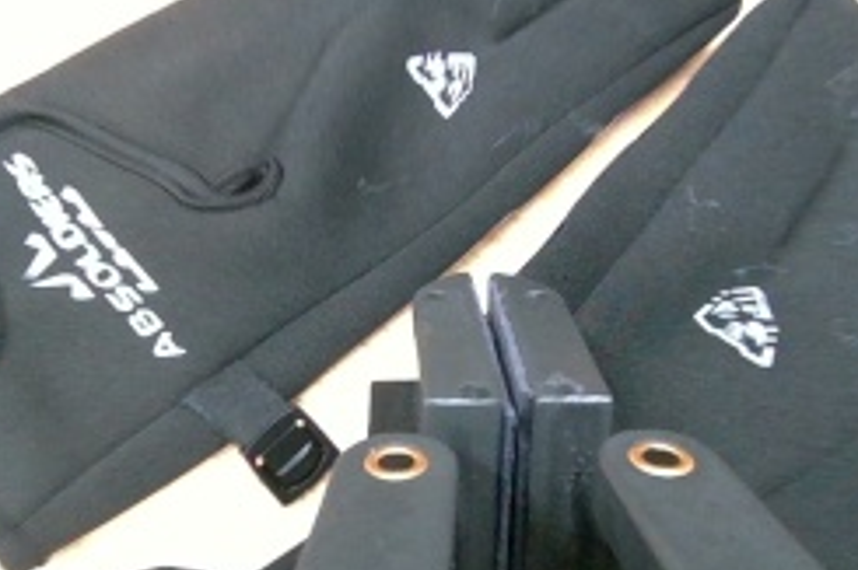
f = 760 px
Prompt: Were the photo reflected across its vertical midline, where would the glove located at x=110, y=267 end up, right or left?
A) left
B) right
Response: B) right

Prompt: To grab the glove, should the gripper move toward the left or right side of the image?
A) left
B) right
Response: A) left

